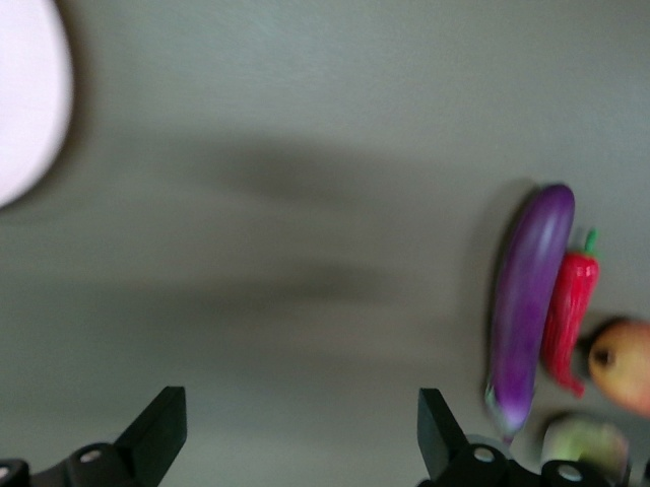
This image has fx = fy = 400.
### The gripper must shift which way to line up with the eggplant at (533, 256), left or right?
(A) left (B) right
(B)

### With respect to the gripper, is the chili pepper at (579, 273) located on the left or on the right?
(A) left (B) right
(B)

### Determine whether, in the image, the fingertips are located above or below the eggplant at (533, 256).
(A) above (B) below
(B)

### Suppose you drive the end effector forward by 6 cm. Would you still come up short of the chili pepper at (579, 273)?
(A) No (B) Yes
(B)

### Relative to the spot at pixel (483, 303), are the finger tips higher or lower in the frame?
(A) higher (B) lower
(B)

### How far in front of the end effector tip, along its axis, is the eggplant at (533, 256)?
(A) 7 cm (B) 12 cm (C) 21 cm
(B)

